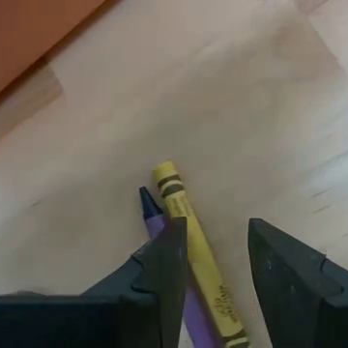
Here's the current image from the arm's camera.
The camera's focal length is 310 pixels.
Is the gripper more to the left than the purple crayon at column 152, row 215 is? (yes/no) No.
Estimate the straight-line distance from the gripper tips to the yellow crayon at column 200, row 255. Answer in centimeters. 1.3
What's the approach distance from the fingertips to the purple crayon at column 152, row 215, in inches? 0.4
